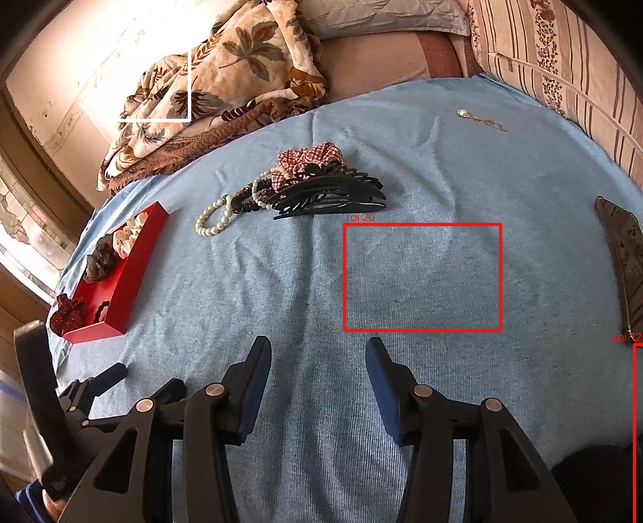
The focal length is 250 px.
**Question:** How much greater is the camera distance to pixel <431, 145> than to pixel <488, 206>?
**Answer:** 0.071 metres

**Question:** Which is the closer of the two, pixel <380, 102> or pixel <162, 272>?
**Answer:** Pixel <162, 272>

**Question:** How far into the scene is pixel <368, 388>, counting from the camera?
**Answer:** 0.133 metres

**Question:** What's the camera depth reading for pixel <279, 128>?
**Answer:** 0.427 metres

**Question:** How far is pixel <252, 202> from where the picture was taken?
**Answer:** 0.276 metres

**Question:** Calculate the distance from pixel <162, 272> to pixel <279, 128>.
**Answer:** 0.351 metres

